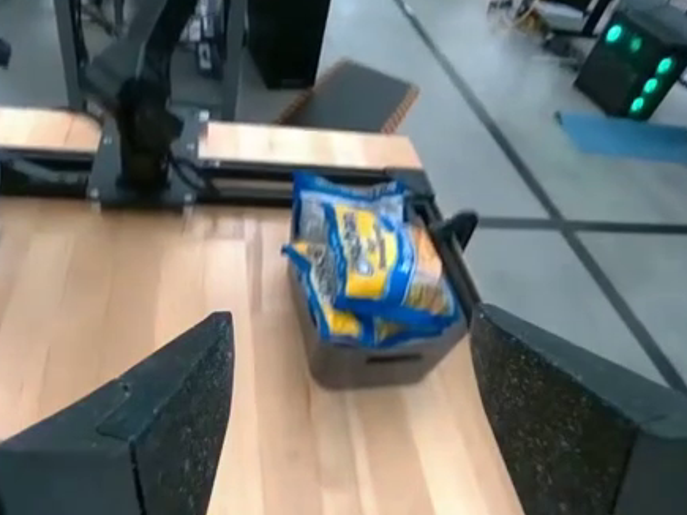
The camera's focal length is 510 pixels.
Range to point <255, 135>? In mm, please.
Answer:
763
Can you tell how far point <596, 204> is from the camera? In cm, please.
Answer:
247.8
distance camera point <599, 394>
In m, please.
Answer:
0.072
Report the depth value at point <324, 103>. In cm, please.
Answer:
261.9
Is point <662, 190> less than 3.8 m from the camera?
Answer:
Yes.
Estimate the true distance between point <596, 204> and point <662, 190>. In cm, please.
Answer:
49.8
